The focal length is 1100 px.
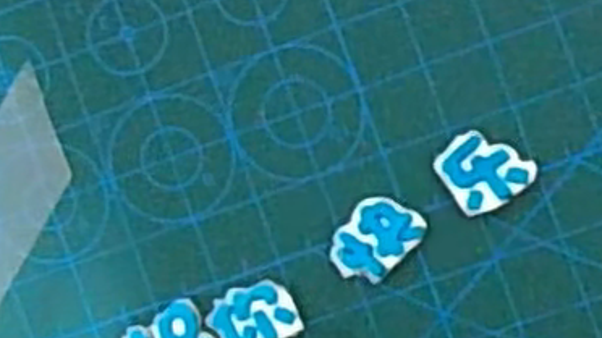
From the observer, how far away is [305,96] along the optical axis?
0.539 feet

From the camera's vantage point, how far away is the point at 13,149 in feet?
0.55

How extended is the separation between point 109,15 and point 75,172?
0.081 feet

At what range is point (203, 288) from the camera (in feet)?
0.55

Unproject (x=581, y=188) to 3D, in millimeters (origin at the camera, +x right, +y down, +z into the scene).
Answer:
(40, 3, 162)

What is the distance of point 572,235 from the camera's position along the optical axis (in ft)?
0.53

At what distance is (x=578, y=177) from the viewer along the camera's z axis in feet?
0.53

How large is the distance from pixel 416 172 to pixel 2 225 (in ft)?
0.21

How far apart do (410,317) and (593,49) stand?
0.05m

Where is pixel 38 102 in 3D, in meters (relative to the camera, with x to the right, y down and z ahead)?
(-0.040, -0.010, 0.166)

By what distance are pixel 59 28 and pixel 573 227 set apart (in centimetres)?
8.2

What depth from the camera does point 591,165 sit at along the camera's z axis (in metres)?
0.16

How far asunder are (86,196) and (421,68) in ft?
0.18

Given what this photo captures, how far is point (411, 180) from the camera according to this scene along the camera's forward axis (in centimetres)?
16.3

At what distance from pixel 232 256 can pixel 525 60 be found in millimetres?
52

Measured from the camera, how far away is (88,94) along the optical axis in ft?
0.54

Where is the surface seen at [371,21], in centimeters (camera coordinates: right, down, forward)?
(1.0, -2.2, 16.3)

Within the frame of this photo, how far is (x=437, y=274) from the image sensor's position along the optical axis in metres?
0.16
